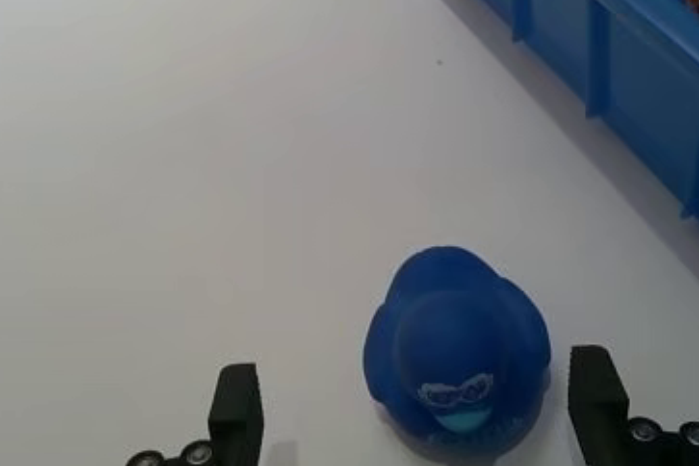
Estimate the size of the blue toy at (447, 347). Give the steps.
True span ≈ 4.6 cm
Endpoints: (376, 312), (541, 395)
Span in pixels = √((541 − 376)² + (395 − 312)²) = 185 px
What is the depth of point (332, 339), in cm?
22.3
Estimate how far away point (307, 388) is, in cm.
21.6
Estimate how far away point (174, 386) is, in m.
0.225
